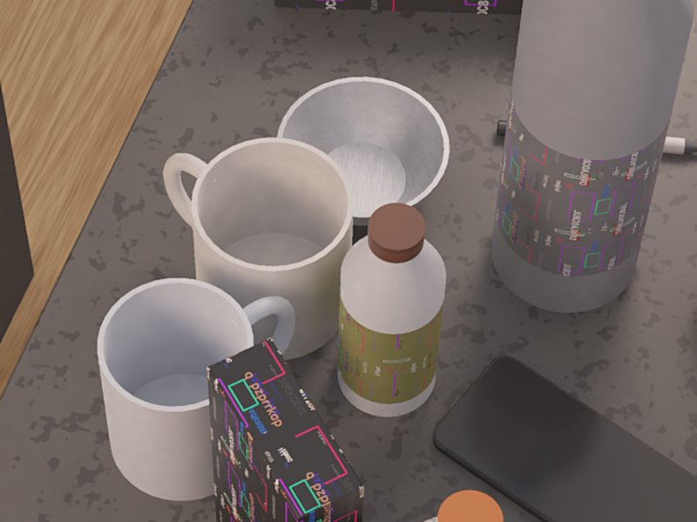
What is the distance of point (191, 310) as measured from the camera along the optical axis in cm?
125.4

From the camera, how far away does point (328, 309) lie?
4.275ft

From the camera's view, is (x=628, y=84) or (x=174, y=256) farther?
(x=174, y=256)

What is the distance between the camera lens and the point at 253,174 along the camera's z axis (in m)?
1.315

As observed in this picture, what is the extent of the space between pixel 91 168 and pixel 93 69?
0.134 metres

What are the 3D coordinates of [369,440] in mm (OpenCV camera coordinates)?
(12, 102, 1297)

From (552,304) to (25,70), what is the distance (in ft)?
4.171

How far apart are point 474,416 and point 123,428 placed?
8.09 inches

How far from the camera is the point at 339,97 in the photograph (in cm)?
139.5

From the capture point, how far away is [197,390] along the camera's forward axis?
1.308 meters

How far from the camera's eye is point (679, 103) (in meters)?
1.433

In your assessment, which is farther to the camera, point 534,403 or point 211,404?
point 534,403

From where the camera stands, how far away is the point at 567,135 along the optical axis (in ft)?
3.950

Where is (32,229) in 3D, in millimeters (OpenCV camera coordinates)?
(-330, -33, 2384)

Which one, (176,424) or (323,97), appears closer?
(176,424)

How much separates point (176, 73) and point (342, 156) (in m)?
0.124

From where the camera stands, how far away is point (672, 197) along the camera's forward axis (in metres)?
1.394

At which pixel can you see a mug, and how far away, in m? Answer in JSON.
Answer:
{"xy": [171, 371], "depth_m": 1.309}
